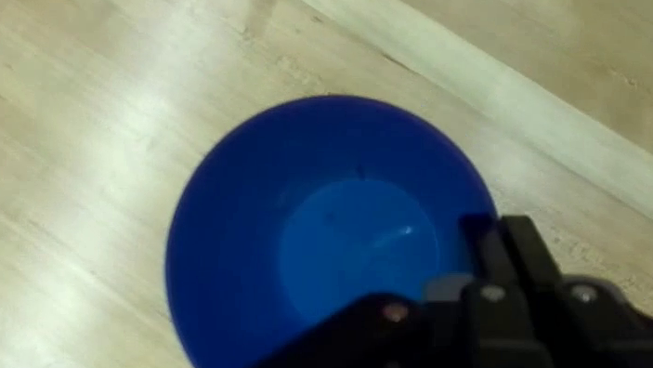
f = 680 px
Could you work out the distance between the surface at column 316, row 291 and the blue cup near column 357, row 244? Answer: Just about 18 mm.
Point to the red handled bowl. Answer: I don't see a red handled bowl.
